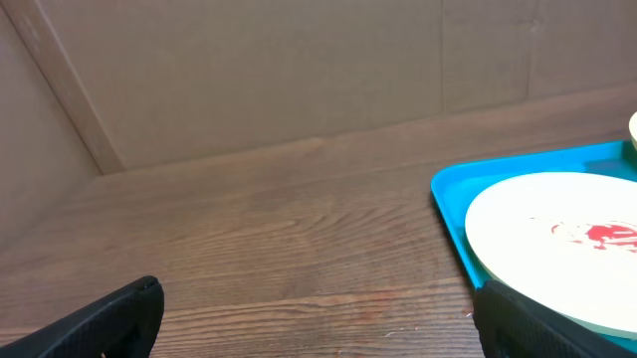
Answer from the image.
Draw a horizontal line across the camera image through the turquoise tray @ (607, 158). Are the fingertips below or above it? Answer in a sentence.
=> The fingertips appear below the turquoise tray @ (607, 158) in the camera image.
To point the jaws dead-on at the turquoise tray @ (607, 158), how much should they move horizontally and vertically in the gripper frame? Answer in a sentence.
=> It's 33.9 centimeters to the right and 7.1 centimeters down in the gripper's frame.
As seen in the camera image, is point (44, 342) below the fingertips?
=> Yes.
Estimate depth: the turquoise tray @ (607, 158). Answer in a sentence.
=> From where the picture was taken, the turquoise tray @ (607, 158) is about 37.7 centimeters away.
